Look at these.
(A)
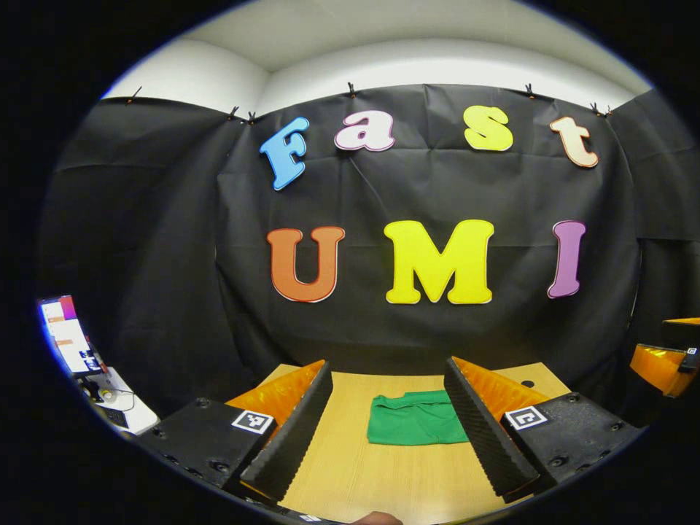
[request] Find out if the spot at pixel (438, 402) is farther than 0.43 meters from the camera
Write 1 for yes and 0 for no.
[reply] 1
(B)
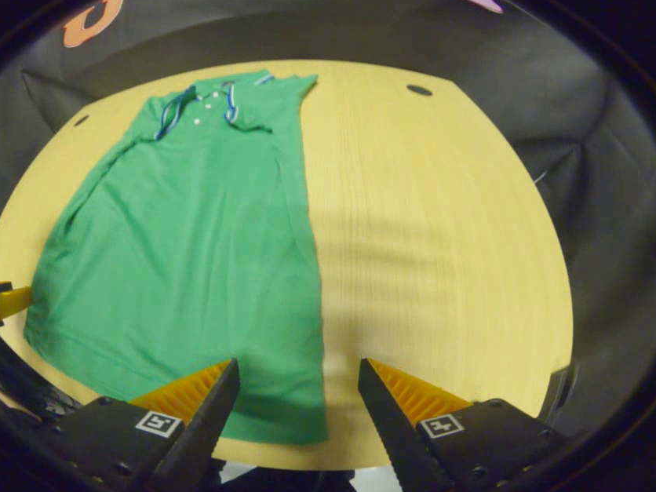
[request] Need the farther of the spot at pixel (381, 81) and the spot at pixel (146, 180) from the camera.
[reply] The spot at pixel (381, 81).
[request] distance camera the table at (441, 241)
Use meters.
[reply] 0.23 meters.
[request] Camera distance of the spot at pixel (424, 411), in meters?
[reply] 0.08 meters.
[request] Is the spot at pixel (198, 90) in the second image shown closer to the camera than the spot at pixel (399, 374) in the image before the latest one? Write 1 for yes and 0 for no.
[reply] 1
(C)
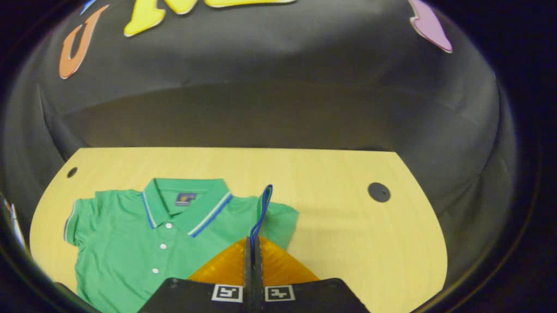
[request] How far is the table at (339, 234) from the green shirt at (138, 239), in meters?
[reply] 0.33 meters.
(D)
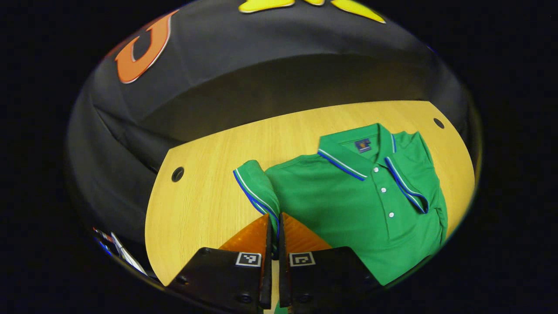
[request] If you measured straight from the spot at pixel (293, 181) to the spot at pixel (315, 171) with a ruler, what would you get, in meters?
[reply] 0.04 meters.
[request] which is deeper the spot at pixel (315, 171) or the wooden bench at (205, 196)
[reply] The wooden bench at (205, 196).
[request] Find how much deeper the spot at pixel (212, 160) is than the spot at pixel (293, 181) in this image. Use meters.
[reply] 0.09 meters.
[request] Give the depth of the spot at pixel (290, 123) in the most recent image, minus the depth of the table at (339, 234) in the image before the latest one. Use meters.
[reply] 0.07 meters.
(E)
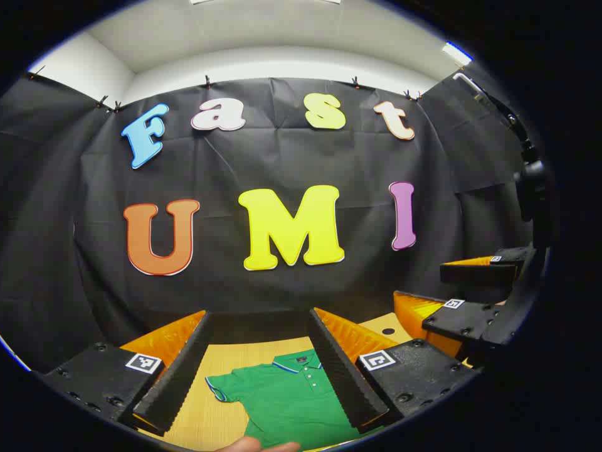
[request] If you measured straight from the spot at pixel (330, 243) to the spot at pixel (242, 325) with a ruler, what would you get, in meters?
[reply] 0.43 meters.
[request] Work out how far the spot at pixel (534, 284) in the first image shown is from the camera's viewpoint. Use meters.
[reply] 0.55 meters.
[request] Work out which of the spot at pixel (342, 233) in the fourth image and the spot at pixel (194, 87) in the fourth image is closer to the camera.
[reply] The spot at pixel (342, 233) in the fourth image.
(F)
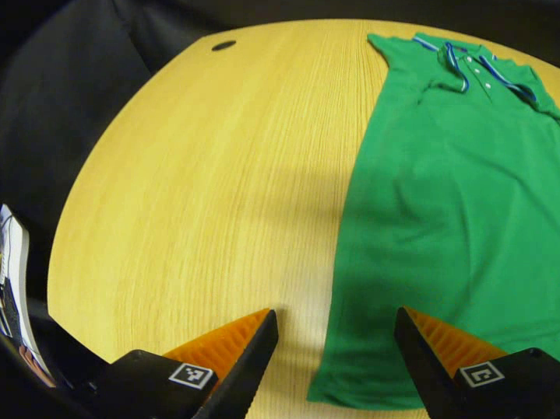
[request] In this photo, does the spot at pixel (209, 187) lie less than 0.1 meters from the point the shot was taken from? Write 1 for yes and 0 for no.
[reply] 0
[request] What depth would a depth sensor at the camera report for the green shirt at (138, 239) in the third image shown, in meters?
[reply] 0.18 meters.
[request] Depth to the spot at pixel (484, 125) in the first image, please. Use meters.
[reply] 0.57 meters.
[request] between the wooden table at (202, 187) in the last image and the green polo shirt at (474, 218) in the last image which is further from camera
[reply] The wooden table.
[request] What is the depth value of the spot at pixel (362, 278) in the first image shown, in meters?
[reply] 0.74 meters.
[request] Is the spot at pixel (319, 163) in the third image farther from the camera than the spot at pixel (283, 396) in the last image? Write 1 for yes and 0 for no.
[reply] 1
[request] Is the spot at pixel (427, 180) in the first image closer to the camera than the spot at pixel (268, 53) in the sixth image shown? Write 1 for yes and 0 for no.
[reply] 0
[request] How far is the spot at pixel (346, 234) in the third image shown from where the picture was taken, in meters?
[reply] 0.24 meters.
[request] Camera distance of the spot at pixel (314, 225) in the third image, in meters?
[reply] 0.25 meters.
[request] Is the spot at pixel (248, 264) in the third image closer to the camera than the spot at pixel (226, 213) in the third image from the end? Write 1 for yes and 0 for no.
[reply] 1
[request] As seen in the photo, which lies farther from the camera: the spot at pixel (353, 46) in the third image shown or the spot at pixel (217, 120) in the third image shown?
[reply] The spot at pixel (217, 120) in the third image shown.
